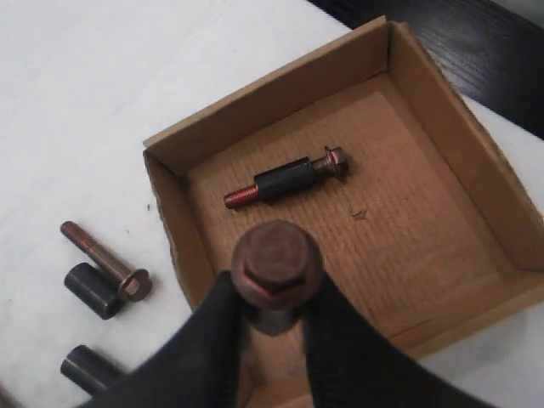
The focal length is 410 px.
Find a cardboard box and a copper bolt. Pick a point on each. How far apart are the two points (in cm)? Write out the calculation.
Cardboard box: at (429, 235), depth ≈ 22.9 cm
Copper bolt: at (278, 272), depth ≈ 8.4 cm
Difference across the image ≈ 8.6 cm
Depth difference = 22.9 - 8.4 = 14.5 cm
Total distance = sqrt(difference across the image^2 + depth difference^2) = sqrt(8.6^2 + 14.5^2) = 16.9 cm
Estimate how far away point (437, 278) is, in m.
0.222
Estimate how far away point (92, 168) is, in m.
0.281
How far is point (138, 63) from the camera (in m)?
0.300
